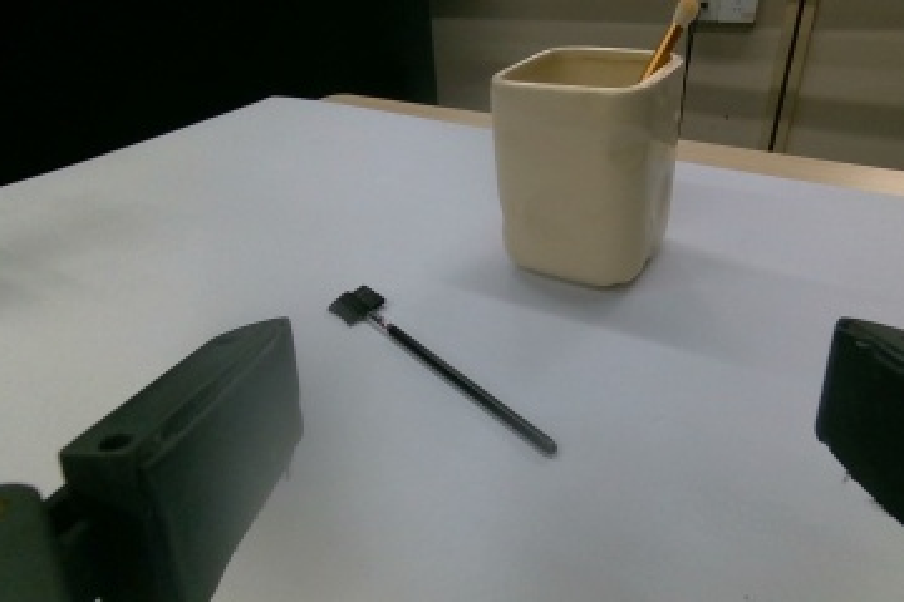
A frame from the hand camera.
Estimate the cup's real width, not how big it looks in the image.
(A) 47 mm
(B) 97 mm
B
How far from the camera would you say the stick is?
(A) 105 mm
(B) 458 mm
(C) 172 mm
(D) 280 mm
D
Need depth of the brush from the camera.
(A) 627 mm
(B) 260 mm
(C) 168 mm
(D) 404 mm
B
